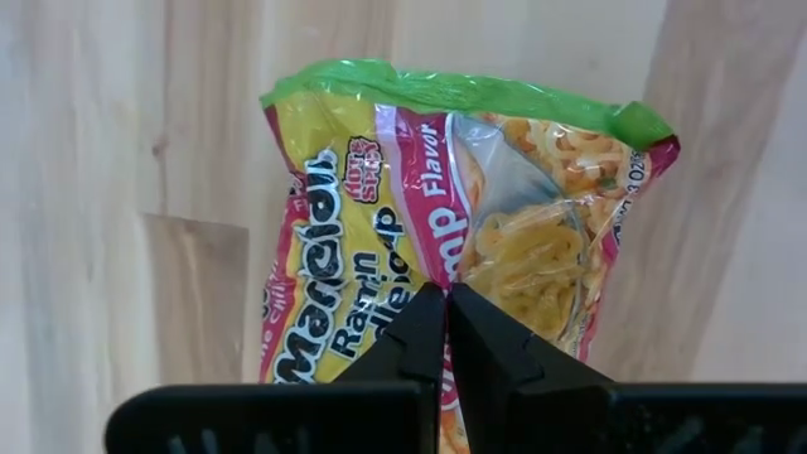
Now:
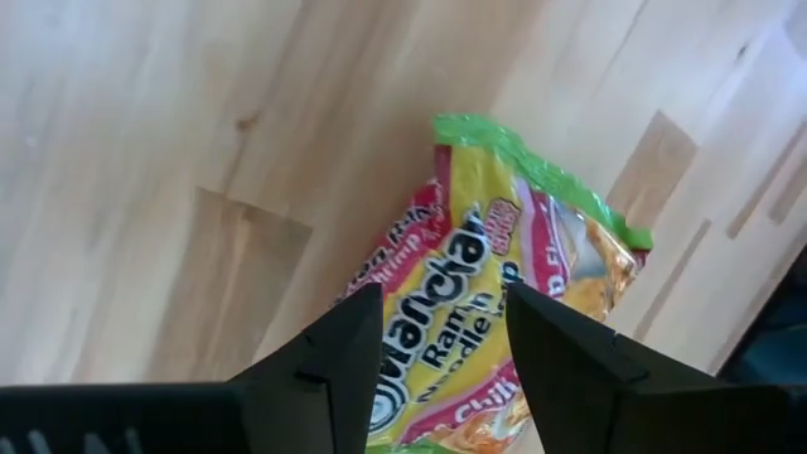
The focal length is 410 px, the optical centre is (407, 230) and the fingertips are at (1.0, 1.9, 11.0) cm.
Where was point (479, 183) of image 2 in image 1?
[306, 128]
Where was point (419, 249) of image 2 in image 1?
[287, 221]
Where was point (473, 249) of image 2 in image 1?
[322, 203]
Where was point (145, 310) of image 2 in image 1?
[141, 328]
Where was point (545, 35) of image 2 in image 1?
out of view
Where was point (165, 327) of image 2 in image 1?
[160, 340]
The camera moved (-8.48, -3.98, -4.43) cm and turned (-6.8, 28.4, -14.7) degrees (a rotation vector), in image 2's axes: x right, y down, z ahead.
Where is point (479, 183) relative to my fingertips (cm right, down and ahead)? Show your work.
Match in image 1: (306, 128)
Lens distortion: small
Without the rotation = (306, 128) rotated by (6.8, -28.4, 14.7) degrees = (78, -28)
Parallax in x = 78 - 479 = -401 px
Pixels from centre = 78 - 407 = -329 px
Depth = (focal length × move right - pixels from centre × move ahead) / parallax = (410 × (-8.48) - (-329) × (-4.43)) / (-401) = (-3476.8 - 1457.47) / (-401) = -4934.27 / (-401) = 12.3 cm
Right of the camera = (x - centre x) × depth / focal length = (479 - 407) × 12.3 / 410 = 2.2 cm
Down from the camera = (y - centre y) × depth / focal length = (183 - 230) × 12.3 / 410 = -1.4 cm
From the fingertips = (right, down, depth) - fingertips = (2.2, -1.4, 12.3) - (1.0, 1.9, 11.0) = (1.2, -3.3, 1.3) cm
Between the fingers? no
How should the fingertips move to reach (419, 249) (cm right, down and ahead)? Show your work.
Match in image 1: (287, 221)
Lens distortion: small
Without the rotation = (287, 221) rotated by (6.8, -28.4, 14.7) degrees = (16, 85)
Parallax in x = 16 - 419 = -403 px
Pixels from centre = 16 - 407 = -391 px
Depth = (focal length × move right - pixels from centre × move ahead) / parallax = (410 × (-8.48) - (-391) × (-4.43)) / (-403) = (-3476.8 - 1732.13) / (-403) = -5208.93 / (-403) = 12.9 cm
Right of the camera = (x - centre x) × depth / focal length = (419 - 407) × 12.9 / 410 = 0.4 cm
Down from the camera = (y - centre y) × depth / focal length = (249 - 230) × 12.9 / 410 = 0.6 cm
From the fingertips = (right, down, depth) - fingertips = (0.4, 0.6, 12.9) - (1.0, 1.9, 11.0) = (-0.6, -1.3, 1.9) cm
Between the fingers? no
